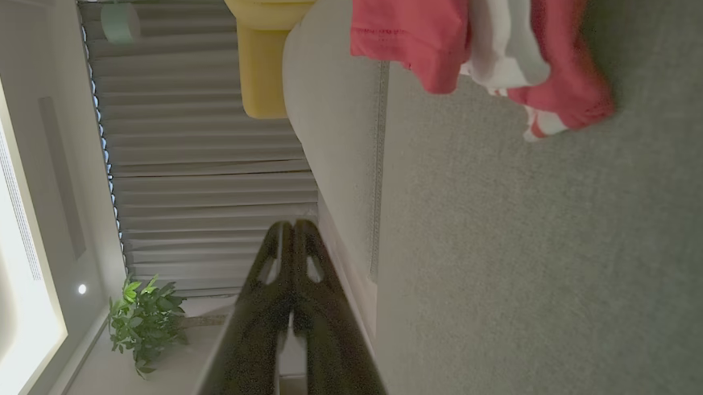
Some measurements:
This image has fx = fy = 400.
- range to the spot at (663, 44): 0.13 metres
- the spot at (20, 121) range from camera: 2.52 metres
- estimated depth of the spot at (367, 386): 0.06 metres
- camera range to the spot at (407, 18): 0.20 metres
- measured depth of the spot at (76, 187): 3.27 metres
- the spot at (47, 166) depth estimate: 2.87 metres
